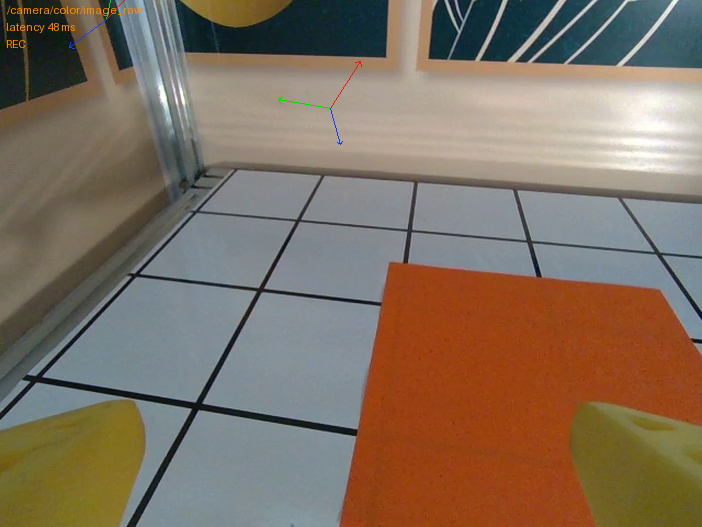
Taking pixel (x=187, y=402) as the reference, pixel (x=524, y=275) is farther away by 9.0 centimetres.
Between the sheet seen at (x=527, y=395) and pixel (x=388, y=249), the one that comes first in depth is the sheet seen at (x=527, y=395).
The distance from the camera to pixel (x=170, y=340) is 27.3 centimetres.
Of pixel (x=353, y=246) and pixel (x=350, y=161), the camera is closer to pixel (x=353, y=246).
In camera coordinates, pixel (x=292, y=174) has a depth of 47.8 centimetres.
